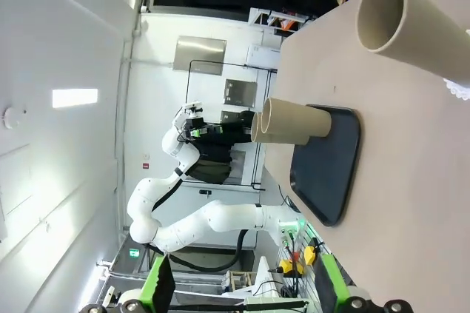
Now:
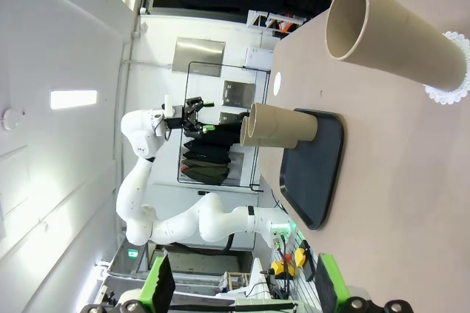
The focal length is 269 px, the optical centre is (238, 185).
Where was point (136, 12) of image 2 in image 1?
[137, 10]
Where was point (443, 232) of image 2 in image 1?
[467, 225]
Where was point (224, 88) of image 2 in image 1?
[225, 86]
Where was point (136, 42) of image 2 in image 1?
[137, 40]
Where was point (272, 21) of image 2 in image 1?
[273, 19]
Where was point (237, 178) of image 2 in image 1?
[239, 177]
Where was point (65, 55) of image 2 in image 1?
[66, 53]
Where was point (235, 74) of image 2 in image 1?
[237, 72]
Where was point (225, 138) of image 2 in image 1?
[226, 136]
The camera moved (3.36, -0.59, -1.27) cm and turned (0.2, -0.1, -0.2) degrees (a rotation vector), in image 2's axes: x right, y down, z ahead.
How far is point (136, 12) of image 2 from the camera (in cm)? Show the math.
Same point in image 1: (137, 10)
Lens distortion: too large to triangulate
Depth by eye ≈ 359.7 cm
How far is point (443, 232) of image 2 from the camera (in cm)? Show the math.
Same point in image 1: (467, 225)
Lens distortion: too large to triangulate
Depth by eye ≈ 24.3 cm
